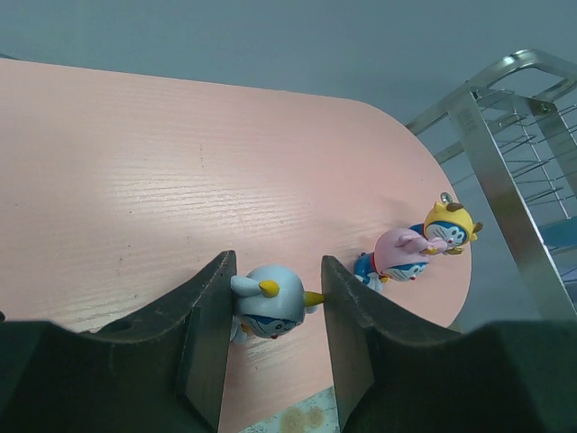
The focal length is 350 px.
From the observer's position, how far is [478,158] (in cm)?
36.9

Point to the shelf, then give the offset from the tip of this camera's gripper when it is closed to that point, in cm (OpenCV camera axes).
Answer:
(163, 180), offset (-5.6, -3.7, 2.2)

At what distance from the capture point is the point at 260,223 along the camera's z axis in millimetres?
190

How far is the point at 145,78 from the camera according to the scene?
0.620ft

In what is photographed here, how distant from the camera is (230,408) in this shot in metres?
0.148

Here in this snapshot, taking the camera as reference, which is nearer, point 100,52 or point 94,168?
point 94,168

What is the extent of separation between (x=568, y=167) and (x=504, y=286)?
0.296m

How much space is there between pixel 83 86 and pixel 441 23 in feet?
1.690

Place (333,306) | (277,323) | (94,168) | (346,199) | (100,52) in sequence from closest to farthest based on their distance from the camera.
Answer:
(333,306)
(277,323)
(94,168)
(346,199)
(100,52)

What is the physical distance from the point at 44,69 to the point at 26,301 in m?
0.107

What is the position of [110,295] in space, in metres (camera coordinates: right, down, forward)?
(-0.069, 0.030, 0.142)

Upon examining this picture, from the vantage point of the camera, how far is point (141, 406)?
5.5 centimetres

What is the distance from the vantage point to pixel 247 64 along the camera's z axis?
56.8 centimetres

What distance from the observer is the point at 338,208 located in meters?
0.224

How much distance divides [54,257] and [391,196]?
0.209m

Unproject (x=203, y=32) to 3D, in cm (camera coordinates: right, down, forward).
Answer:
(-11.4, -27.3, 51.3)

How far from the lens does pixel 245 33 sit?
1.696 feet

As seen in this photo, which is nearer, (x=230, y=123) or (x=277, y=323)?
(x=277, y=323)

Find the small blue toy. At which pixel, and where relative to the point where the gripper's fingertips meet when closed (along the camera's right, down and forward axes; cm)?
(266, 316), offset (-0.4, 1.7, -2.0)
